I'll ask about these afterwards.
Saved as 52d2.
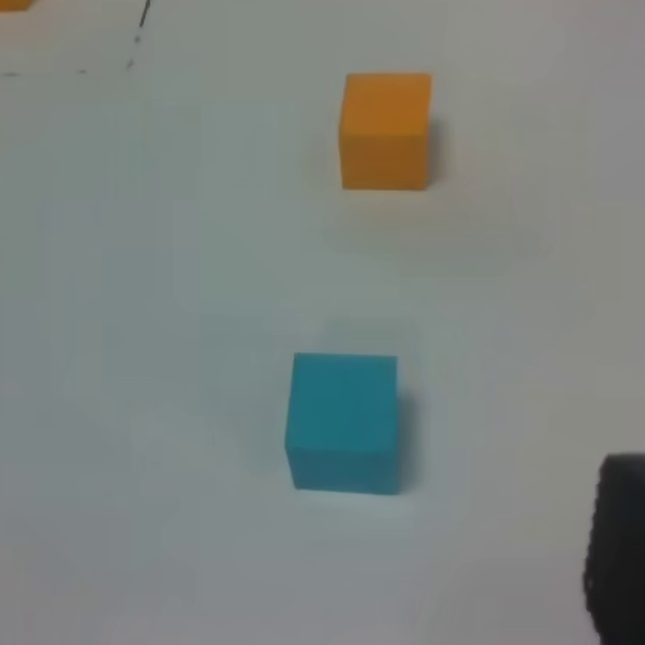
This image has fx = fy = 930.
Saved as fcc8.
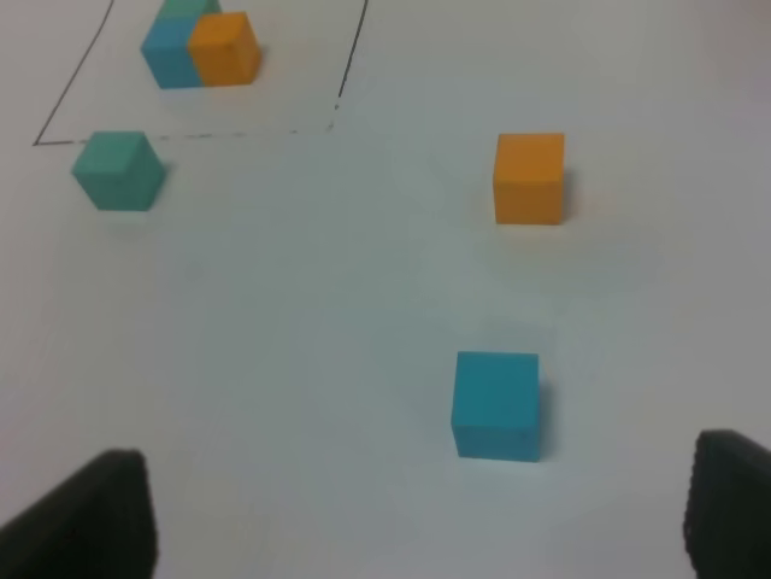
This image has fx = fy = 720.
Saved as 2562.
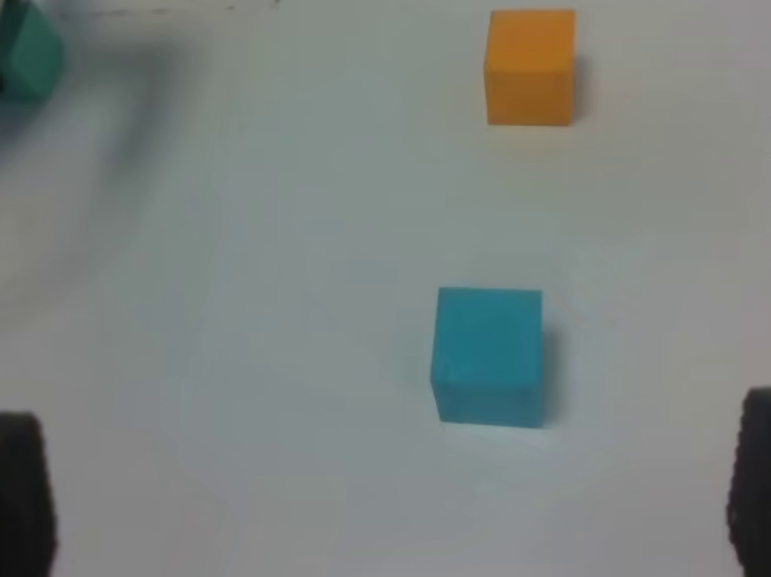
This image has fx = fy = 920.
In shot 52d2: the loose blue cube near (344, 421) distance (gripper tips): 24.0 centimetres
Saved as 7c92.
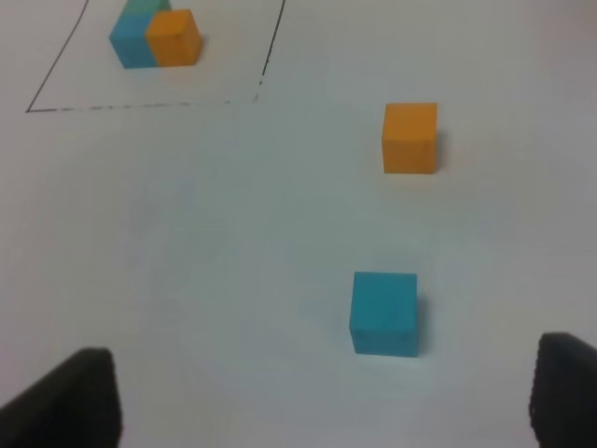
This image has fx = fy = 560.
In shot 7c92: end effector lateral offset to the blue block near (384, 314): right by 5.1 centimetres
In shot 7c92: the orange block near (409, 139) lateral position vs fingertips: right by 8.4 centimetres
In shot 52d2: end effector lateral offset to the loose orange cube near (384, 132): right by 8.3 centimetres
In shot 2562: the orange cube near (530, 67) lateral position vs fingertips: right by 8.4 centimetres
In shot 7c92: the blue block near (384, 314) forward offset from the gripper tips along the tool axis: 20.6 centimetres
